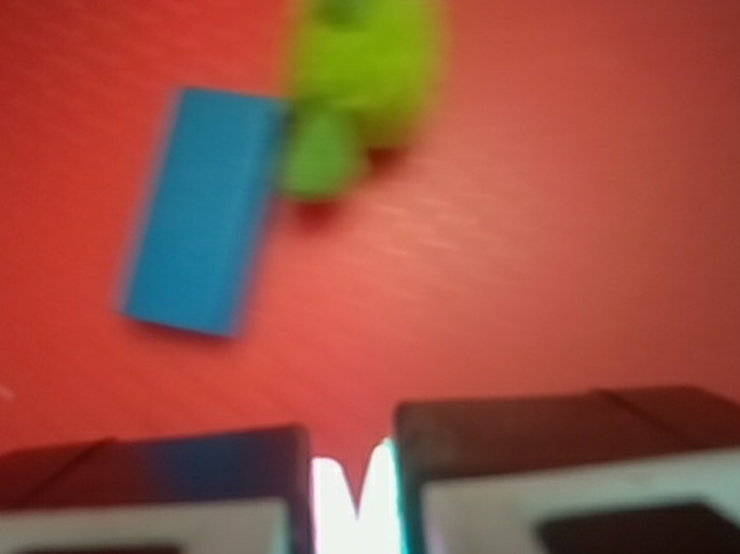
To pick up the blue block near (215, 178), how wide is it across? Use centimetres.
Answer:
2.8 centimetres
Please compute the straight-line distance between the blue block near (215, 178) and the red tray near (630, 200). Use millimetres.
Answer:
115 millimetres
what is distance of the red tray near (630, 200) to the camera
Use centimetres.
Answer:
15.8 centimetres
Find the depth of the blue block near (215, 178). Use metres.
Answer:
0.142 metres
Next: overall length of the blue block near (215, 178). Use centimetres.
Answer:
6.1 centimetres
